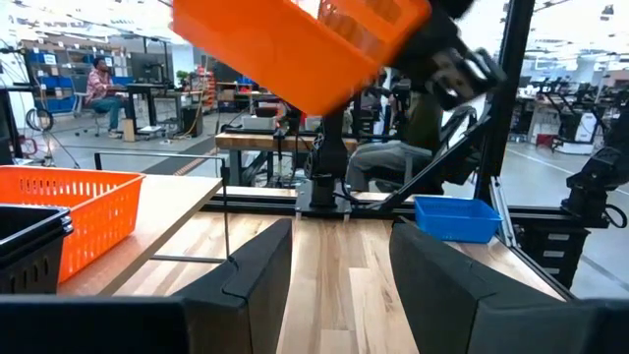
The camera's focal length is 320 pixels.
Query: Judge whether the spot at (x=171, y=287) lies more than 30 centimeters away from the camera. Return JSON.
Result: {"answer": true}
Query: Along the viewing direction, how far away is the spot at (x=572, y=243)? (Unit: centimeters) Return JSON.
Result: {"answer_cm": 71.8}
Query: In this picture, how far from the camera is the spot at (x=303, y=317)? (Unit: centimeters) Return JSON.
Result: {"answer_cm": 42.2}
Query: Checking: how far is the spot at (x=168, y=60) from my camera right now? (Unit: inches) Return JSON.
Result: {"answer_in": 182.9}
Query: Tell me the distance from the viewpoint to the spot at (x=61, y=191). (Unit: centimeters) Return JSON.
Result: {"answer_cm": 32.9}
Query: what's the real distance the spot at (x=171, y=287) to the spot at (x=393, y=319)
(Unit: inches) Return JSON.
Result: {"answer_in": 12.7}
